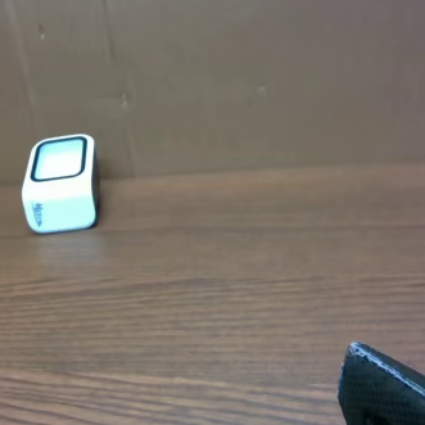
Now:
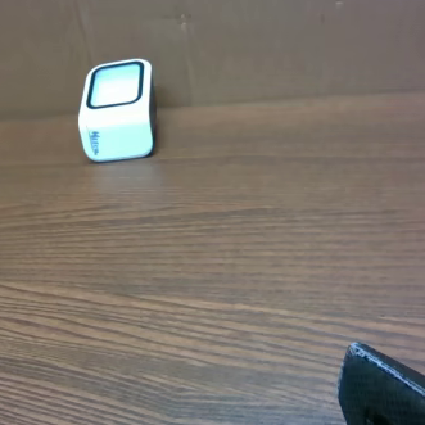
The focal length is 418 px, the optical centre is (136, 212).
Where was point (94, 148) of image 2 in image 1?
[37, 220]
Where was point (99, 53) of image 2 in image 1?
[45, 128]
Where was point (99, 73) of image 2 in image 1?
[44, 147]
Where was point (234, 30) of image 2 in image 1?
[171, 110]
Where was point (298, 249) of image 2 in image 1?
[234, 318]
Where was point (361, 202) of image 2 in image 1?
[290, 270]
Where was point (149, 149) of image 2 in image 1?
[92, 220]
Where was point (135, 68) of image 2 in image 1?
[79, 143]
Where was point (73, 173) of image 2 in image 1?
[16, 245]
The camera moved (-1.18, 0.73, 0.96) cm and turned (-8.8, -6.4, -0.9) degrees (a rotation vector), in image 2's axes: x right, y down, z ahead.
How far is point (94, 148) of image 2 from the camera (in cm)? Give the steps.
In image 1: (37, 220)
Lens distortion: small
With the camera's turn undone = (37, 220) rotated by (8.8, 6.4, 0.9) degrees = (85, 155)
Shift in x = 85 - 94 = -9 px, too small to triangulate
Depth by eye ~ 52.5 cm
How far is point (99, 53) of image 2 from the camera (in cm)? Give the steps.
In image 1: (45, 128)
Lens distortion: small
With the camera's turn undone = (45, 128) rotated by (8.8, 6.4, 0.9) degrees = (92, 60)
Shift in x = 92 - 99 = -7 px, too small to triangulate
Depth by eye ~ 63.4 cm
